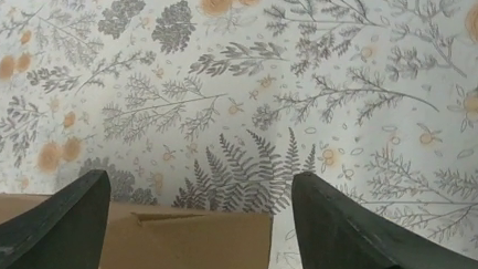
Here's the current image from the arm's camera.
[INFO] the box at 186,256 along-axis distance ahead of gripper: 49 mm.
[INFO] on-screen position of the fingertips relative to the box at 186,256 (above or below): Above.
